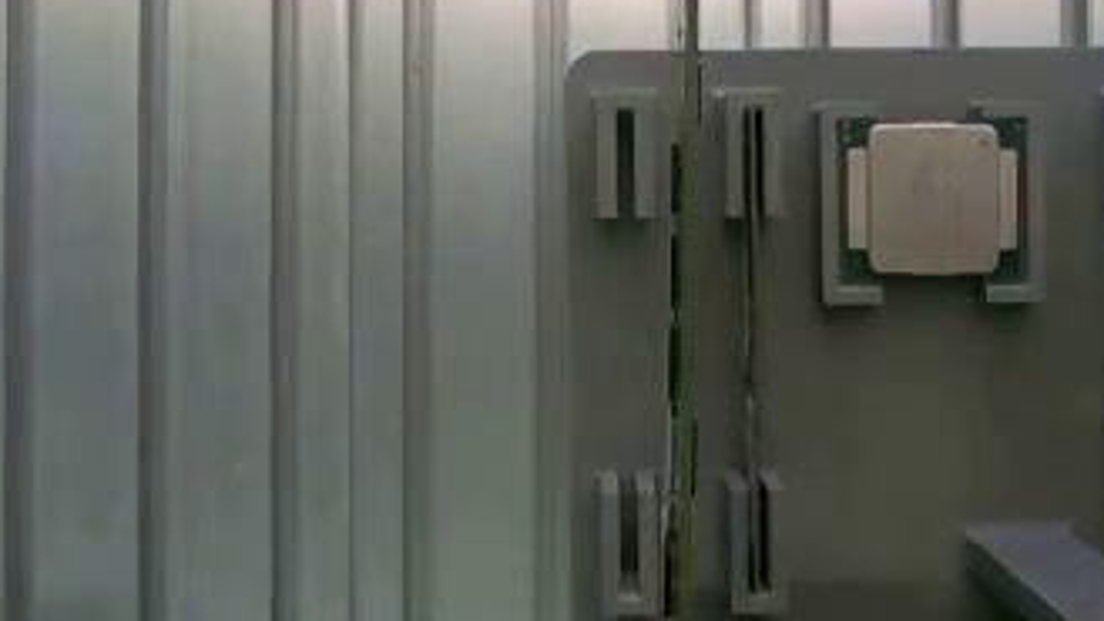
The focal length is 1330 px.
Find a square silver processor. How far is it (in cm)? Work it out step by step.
Position in the image: (934, 176)
Edge pixels: (924, 126), (933, 277)
Apparent span = sqrt((933 - 924)^2 + (277 - 126)^2) = 151 px
Actual span ≈ 4.3 cm
Depth = focal length * actual span / apparent span = 1330 * 4.3 / 151 = 37.9 cm
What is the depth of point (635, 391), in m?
0.388
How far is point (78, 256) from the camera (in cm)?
39.3
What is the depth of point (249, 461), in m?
0.393
